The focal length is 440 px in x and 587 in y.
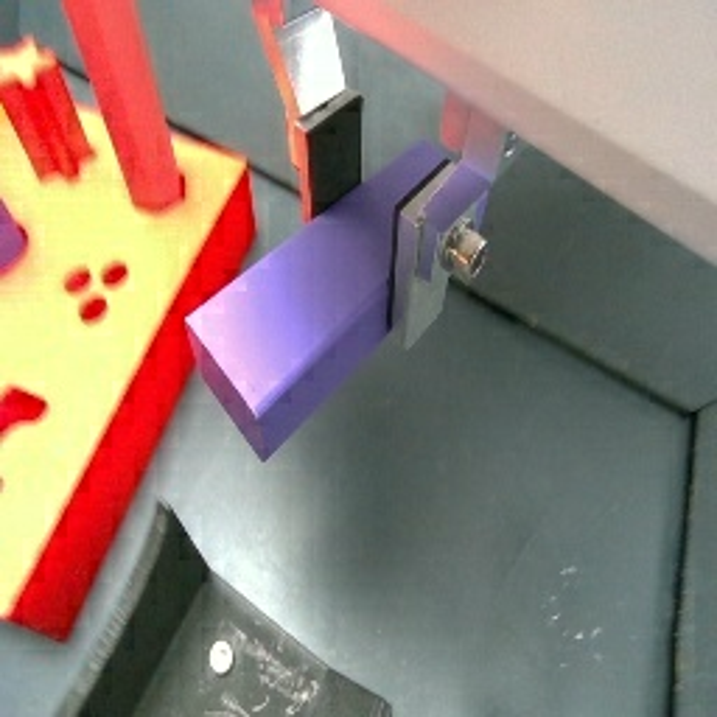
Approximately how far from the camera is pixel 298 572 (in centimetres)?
23.1

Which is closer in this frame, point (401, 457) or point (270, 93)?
point (401, 457)

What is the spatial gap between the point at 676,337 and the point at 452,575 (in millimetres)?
180

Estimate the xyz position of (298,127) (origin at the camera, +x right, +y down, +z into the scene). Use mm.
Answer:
(-17, -56, 139)

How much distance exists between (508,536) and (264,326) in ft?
0.590

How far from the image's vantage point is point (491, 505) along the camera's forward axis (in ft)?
0.821

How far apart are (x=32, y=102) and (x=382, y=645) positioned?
0.982 ft

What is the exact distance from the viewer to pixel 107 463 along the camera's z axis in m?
0.216

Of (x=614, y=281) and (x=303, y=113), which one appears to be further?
(x=614, y=281)

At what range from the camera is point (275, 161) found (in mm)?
355

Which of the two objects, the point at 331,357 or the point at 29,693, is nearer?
the point at 331,357

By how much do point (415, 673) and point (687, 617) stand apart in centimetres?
13.8

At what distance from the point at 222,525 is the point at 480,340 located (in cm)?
18.8

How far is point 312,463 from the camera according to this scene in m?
0.258

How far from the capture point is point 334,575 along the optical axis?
9.09 inches

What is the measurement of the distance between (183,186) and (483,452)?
8.98 inches

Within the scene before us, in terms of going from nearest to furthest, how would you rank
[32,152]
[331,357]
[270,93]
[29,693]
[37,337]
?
[331,357]
[29,693]
[37,337]
[32,152]
[270,93]

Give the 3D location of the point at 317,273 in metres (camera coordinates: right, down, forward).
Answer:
(-0.010, -0.021, 0.141)

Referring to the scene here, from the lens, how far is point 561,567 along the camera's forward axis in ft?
0.778

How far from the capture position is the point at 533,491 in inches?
10.03

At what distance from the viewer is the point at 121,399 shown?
217 mm

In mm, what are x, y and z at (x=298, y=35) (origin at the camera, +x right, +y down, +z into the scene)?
(-15, -72, 129)

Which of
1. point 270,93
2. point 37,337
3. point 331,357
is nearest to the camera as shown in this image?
point 331,357
